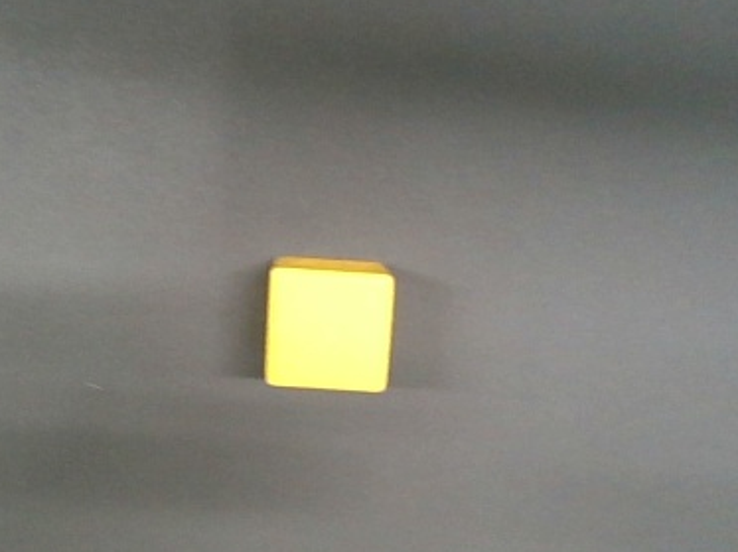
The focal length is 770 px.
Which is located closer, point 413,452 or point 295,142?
point 295,142

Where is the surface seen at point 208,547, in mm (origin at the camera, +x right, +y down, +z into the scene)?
(-81, 137, 372)

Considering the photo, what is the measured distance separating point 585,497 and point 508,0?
0.788 ft

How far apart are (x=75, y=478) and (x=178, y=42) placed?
214 millimetres

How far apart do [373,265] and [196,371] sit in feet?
0.327

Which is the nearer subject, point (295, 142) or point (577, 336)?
point (295, 142)

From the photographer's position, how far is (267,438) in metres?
0.368

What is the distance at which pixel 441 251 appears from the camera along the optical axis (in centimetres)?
36.3

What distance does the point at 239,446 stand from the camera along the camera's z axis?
1.204 ft

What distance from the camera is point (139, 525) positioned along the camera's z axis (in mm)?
368

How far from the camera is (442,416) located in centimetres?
37.4

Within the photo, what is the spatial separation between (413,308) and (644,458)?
13.9cm

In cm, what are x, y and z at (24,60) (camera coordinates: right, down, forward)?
(-15.5, -9.7, 33.7)

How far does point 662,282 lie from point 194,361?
226mm

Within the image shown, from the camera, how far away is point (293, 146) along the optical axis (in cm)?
35.1

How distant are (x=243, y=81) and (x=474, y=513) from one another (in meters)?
0.236

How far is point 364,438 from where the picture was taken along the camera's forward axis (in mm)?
372

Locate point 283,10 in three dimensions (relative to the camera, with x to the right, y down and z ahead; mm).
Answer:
(-39, -117, 344)

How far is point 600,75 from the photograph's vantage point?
359 mm

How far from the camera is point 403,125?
13.96 inches
